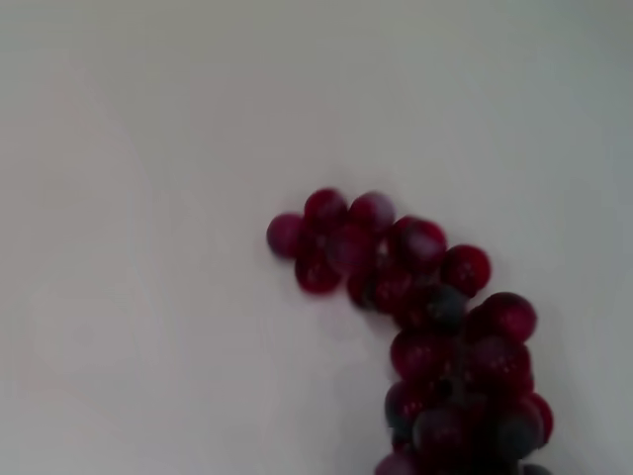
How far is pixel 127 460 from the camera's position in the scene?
0.722 feet

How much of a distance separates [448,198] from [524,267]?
39mm

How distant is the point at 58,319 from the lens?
0.24m

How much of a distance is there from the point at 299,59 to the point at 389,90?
0.139ft

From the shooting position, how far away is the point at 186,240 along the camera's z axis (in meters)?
0.24

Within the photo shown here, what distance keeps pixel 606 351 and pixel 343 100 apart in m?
0.14

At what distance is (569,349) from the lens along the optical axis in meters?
0.21

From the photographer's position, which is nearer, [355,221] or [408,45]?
[355,221]

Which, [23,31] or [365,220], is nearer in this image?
[365,220]

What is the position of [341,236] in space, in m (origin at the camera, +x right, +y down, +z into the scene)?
(0.011, -0.001, 0.211)

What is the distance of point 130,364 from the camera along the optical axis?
23.1cm

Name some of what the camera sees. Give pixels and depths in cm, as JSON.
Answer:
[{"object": "grape", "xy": [415, 308], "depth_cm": 20.1}]

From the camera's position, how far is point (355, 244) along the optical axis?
0.687ft

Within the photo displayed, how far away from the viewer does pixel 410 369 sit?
19.5cm

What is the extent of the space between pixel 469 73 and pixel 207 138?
0.11 metres

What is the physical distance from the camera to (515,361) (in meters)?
0.18

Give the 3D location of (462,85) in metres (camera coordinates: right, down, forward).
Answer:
(0.063, -0.064, 0.252)
